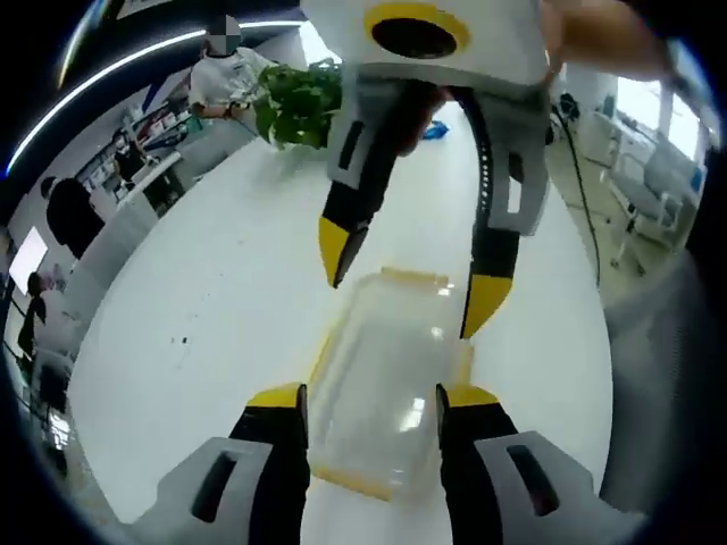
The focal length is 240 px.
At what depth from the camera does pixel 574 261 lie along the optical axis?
267 mm

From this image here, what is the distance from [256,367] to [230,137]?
4.221ft

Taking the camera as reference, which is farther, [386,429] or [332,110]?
[332,110]

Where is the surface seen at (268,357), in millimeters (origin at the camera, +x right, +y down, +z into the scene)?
(-119, 99, 251)

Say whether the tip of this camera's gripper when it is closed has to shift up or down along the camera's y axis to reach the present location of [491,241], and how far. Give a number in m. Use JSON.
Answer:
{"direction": "up", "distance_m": 0.064}

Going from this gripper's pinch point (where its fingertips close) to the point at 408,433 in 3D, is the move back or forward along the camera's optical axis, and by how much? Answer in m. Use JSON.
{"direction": "forward", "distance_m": 0.059}

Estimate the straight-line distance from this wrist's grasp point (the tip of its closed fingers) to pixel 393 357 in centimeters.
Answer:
12.0

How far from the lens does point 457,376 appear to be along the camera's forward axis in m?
0.211

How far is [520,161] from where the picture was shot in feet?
0.258

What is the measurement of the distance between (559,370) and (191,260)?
634mm

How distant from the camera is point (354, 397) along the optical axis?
213 mm

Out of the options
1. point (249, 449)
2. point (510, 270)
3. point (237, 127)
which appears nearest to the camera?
point (249, 449)

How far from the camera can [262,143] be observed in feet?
2.824

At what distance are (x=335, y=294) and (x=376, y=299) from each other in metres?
0.052

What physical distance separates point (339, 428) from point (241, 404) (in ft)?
0.389

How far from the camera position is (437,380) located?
0.695 ft

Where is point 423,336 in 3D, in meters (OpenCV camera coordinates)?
(0.055, 0.068, 0.245)

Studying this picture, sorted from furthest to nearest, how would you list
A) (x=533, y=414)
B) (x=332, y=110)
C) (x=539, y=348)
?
(x=332, y=110)
(x=539, y=348)
(x=533, y=414)

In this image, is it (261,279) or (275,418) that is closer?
(275,418)

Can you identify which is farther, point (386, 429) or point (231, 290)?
point (231, 290)

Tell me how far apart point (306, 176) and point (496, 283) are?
528 millimetres

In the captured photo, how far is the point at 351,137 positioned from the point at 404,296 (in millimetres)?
205

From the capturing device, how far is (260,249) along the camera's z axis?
0.378 metres

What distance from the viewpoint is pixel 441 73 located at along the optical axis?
64mm

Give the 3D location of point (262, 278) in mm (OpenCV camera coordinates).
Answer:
(-160, 10, 333)

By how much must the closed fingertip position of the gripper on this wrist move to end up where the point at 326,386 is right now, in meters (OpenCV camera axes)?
(-0.043, 0.066, 0.099)

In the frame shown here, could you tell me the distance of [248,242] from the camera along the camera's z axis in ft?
1.306
